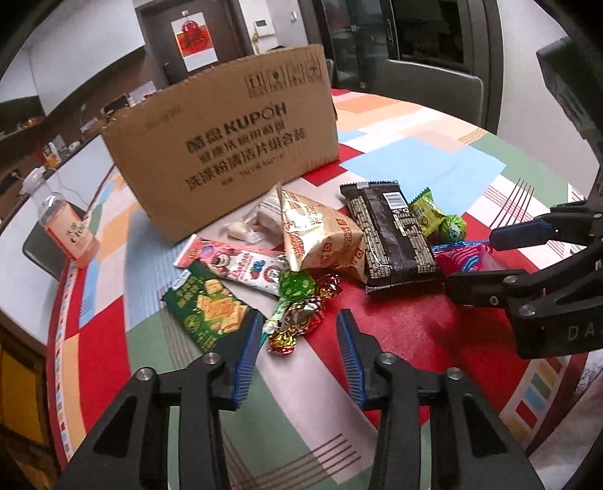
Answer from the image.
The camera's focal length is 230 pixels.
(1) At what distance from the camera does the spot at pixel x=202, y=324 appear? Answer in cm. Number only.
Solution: 15.2
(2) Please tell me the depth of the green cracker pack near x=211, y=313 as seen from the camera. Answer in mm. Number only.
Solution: 156
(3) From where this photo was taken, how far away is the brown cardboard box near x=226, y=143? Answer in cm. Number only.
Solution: 19.3
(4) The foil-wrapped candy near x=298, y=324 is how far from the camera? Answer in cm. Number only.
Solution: 13.6
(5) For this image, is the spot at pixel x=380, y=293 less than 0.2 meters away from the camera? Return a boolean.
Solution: True
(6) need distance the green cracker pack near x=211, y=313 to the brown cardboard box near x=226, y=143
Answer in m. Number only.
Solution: 0.152
